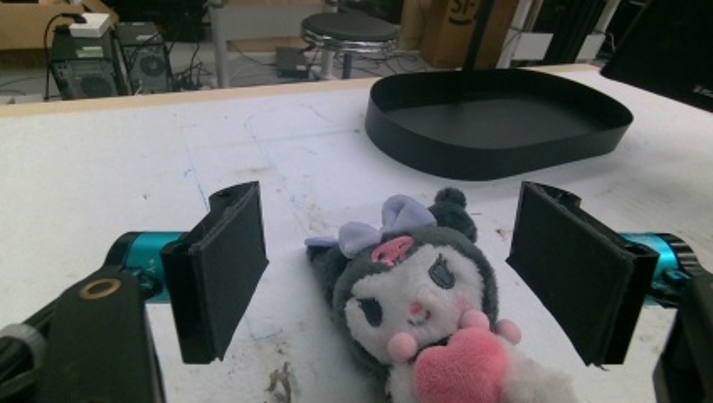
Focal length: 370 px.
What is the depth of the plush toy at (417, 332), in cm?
14.5
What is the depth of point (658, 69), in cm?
30.6
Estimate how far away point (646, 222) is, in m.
0.276
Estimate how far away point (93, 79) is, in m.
1.151
